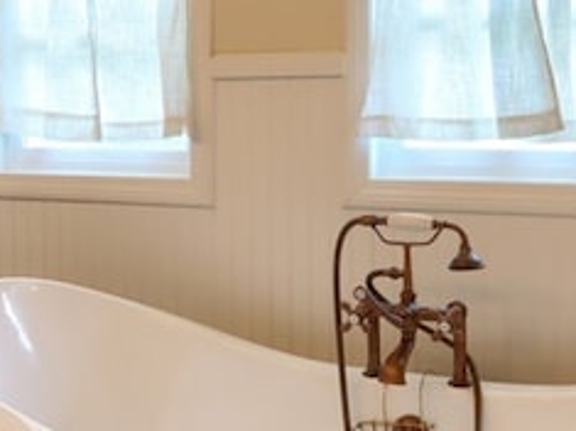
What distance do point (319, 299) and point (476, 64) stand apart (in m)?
0.72

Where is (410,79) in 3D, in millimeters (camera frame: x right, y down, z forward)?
(306, -337, 2534)

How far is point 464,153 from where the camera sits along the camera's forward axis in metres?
2.60

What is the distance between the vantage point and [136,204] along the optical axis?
9.54 ft

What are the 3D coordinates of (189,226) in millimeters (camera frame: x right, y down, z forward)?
(-275, 33, 2837)

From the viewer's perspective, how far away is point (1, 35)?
3.04 m

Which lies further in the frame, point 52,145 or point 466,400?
point 52,145

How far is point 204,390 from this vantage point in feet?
8.06

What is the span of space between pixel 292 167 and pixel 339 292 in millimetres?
388

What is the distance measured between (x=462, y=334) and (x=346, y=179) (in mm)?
586

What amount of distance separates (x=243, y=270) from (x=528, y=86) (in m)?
0.90

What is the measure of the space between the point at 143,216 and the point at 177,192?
0.45ft

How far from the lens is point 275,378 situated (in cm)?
240

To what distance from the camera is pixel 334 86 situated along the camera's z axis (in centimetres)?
263

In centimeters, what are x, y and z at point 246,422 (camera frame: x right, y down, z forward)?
(-10, 50, 242)

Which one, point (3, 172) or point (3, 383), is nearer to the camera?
point (3, 383)

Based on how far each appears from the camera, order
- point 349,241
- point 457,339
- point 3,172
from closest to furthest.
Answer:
point 457,339, point 349,241, point 3,172

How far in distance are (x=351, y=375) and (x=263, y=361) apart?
0.23 metres

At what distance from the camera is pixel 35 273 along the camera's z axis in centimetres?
304

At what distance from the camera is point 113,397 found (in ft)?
8.08

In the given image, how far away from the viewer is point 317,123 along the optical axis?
265cm

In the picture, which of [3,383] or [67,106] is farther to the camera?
[67,106]

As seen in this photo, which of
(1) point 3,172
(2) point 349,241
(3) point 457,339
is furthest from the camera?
(1) point 3,172
